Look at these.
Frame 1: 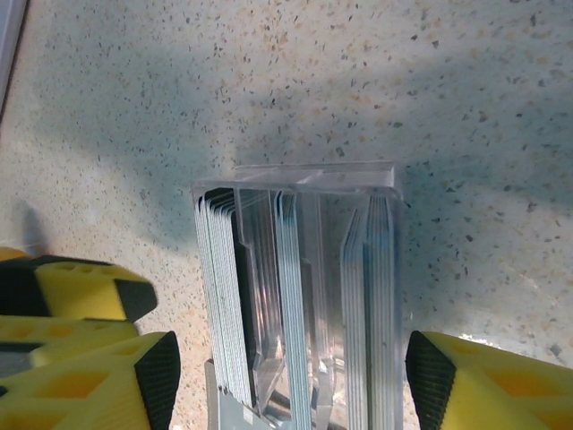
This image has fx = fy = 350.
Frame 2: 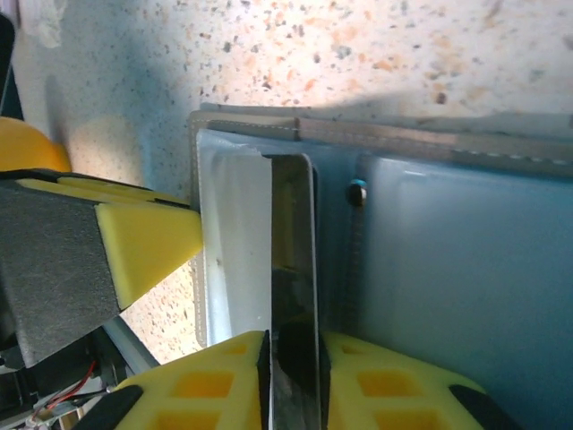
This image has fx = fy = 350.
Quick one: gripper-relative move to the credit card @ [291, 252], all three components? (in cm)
left 0.1 cm; up 2.8 cm; forward 0.3 cm
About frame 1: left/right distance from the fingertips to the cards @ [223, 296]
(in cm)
left 2.7 cm
